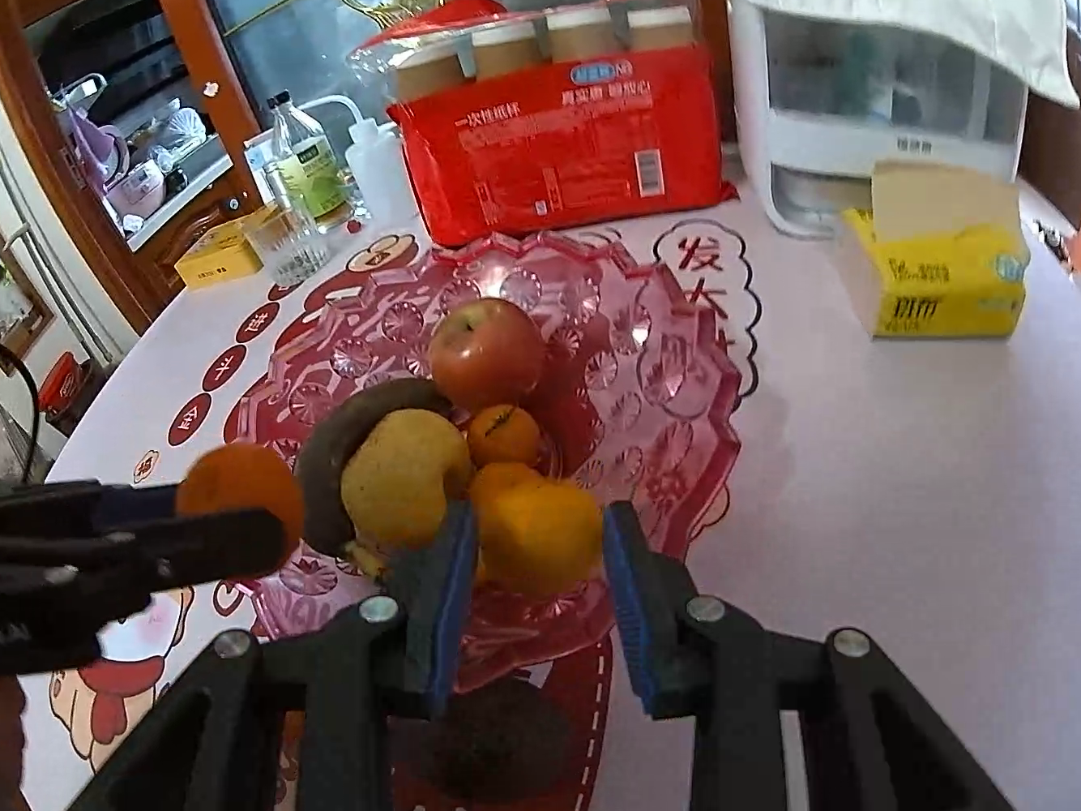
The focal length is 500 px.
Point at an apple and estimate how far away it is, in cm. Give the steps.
Location: (485, 352)
Opposite edges: (429, 366), (542, 340)
Size in pixels = sqrt((542 - 429)**2 + (366 - 340)**2) = 116 px
Real size ~ 6.5 cm
Depth = focal length * real size / size in pixels = 500 * 6.5 / 116 = 28.0 cm
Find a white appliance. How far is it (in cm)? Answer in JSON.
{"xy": [872, 45], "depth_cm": 22.7}
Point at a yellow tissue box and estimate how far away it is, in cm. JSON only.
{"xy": [917, 282], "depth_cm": 23.9}
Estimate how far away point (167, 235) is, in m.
1.150
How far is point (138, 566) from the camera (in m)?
0.081
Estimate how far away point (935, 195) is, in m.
0.241
